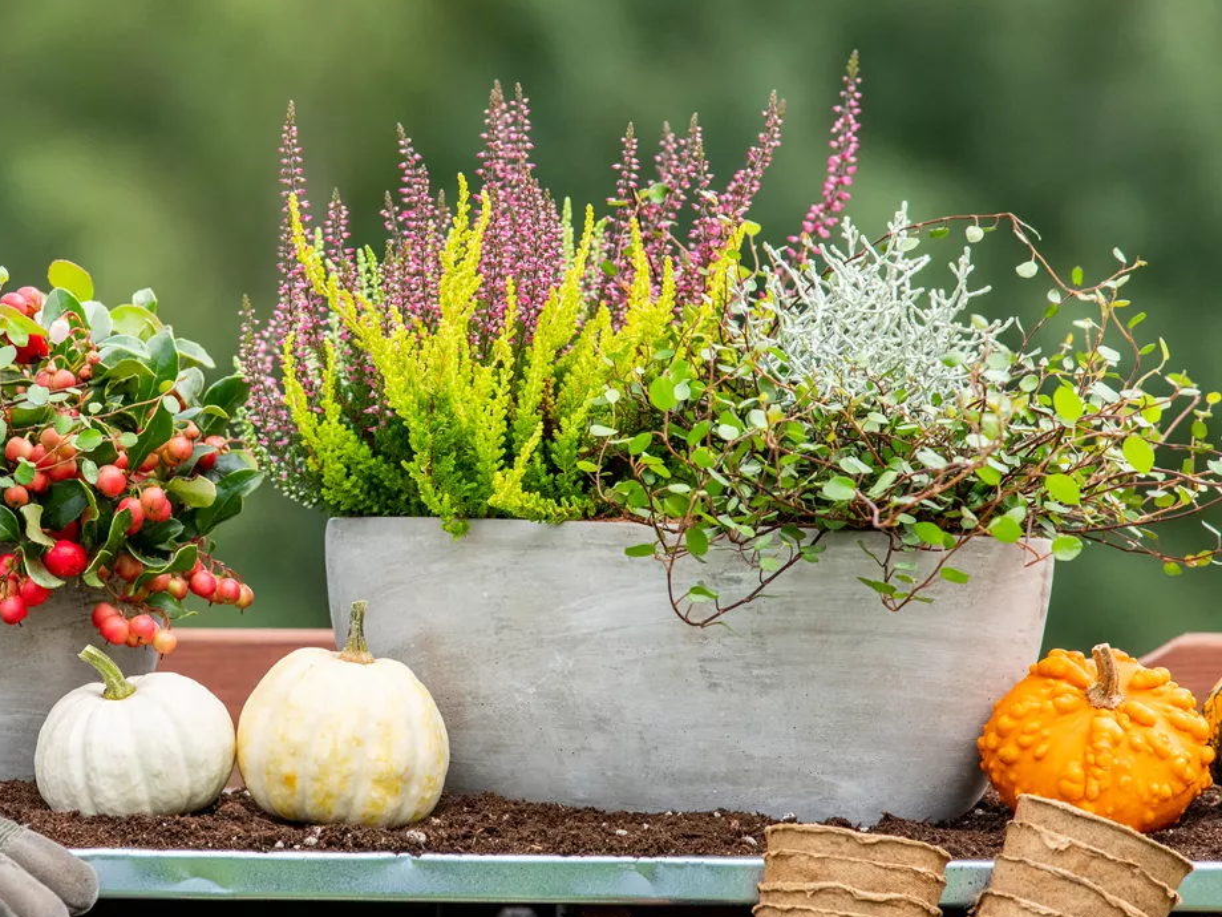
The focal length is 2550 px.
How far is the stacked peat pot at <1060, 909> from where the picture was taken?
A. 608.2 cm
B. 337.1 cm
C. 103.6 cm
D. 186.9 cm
C

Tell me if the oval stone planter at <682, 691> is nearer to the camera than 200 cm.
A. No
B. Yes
B

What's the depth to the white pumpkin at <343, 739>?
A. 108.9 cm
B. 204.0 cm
A

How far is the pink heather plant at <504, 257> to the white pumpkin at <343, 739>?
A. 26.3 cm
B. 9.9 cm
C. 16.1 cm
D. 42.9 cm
A

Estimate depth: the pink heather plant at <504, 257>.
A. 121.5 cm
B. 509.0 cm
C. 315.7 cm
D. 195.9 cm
A

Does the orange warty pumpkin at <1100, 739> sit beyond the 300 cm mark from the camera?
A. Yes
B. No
B

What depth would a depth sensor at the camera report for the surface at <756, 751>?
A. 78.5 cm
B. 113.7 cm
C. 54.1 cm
B

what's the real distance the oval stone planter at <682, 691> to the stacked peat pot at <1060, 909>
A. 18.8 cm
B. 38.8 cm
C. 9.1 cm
A

